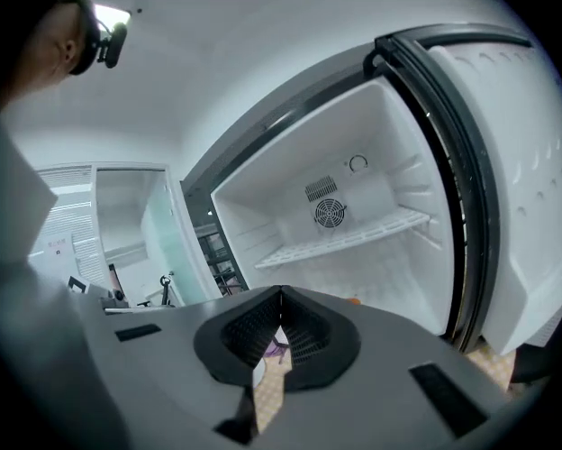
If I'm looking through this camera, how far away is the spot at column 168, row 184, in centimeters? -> Maybe 142 centimeters.
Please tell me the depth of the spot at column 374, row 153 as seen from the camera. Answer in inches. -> Roughly 10 inches from the viewpoint.
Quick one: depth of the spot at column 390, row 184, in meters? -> Approximately 0.25 meters.
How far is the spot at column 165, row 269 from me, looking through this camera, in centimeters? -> I'd estimate 159 centimeters.
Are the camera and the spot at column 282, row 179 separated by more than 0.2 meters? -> Yes.
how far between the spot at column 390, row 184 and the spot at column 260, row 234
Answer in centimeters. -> They're about 35 centimeters apart.
